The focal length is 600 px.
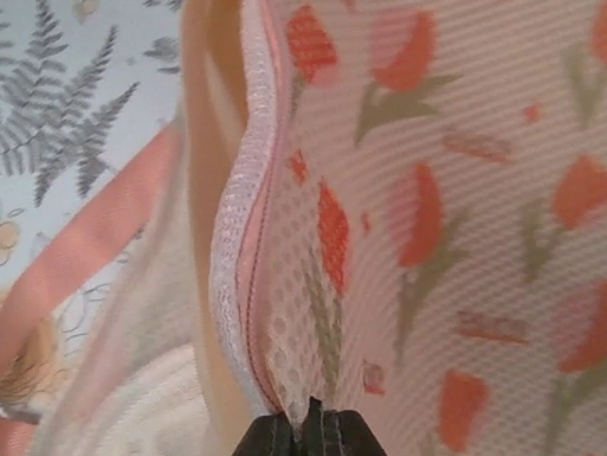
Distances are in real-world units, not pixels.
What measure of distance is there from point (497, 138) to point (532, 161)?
0.045 feet

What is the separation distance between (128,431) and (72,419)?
0.069ft

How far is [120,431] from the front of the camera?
196mm

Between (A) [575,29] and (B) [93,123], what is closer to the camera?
(A) [575,29]

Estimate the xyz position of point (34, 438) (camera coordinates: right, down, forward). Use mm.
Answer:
(-92, 72, 202)

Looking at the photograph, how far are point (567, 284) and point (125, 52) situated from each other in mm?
187

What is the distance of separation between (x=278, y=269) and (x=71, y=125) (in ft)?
0.53

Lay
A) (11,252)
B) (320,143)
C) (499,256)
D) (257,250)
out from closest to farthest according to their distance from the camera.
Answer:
(257,250)
(320,143)
(499,256)
(11,252)

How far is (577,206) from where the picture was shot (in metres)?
0.20

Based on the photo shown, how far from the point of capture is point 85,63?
24.3cm

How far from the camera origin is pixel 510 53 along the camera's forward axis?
204 mm

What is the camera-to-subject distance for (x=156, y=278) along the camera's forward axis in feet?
0.68

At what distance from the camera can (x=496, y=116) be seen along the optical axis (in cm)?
20.0

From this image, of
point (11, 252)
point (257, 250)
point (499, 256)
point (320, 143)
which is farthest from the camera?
point (11, 252)

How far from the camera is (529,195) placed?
19.6cm

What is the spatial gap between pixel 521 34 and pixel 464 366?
11.4 centimetres

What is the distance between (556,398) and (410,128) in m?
0.10

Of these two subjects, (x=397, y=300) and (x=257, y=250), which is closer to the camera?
(x=257, y=250)

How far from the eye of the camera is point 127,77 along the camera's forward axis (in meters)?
0.24

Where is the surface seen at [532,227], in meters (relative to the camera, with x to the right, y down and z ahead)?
(0.074, 0.000, 0.194)

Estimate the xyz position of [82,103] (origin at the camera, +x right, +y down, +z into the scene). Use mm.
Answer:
(-89, -50, 239)

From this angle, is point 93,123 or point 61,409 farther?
point 93,123

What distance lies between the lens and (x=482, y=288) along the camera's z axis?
190 mm
